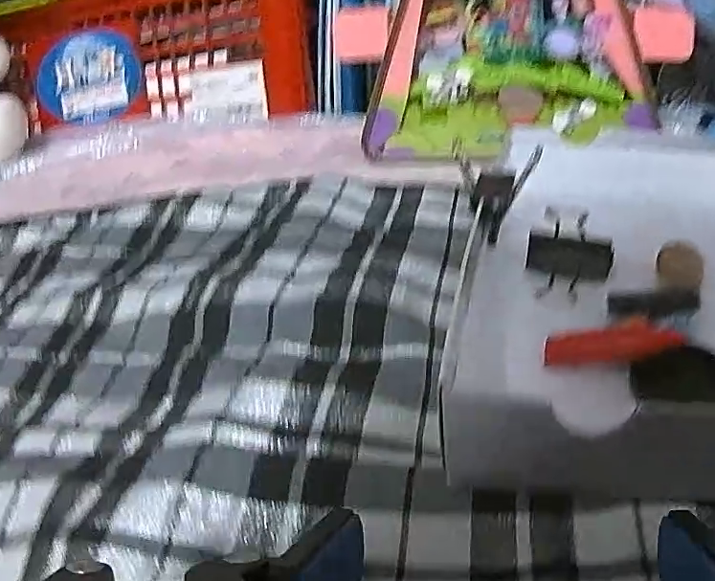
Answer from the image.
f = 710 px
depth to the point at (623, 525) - 0.16 meters
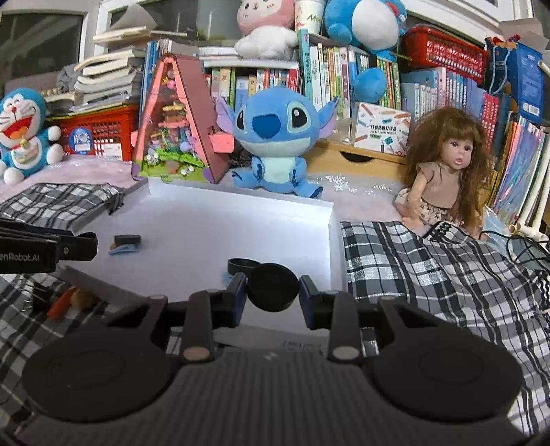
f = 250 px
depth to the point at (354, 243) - 0.31 meters
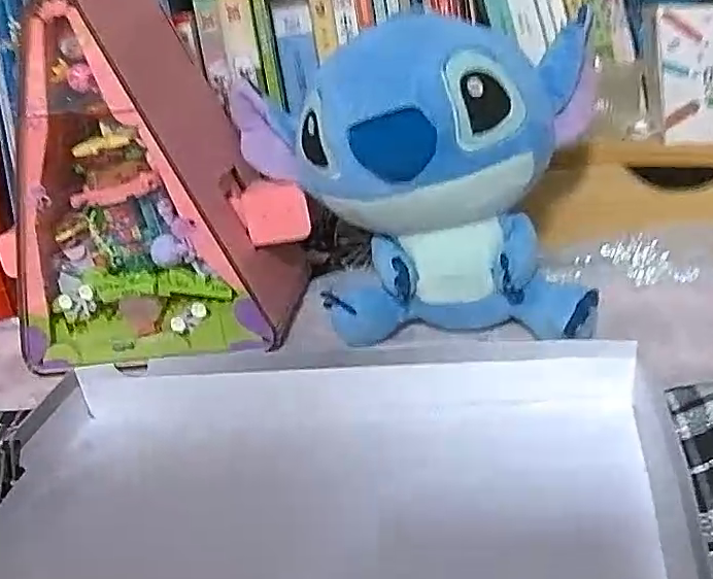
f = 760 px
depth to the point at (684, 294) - 0.45 meters
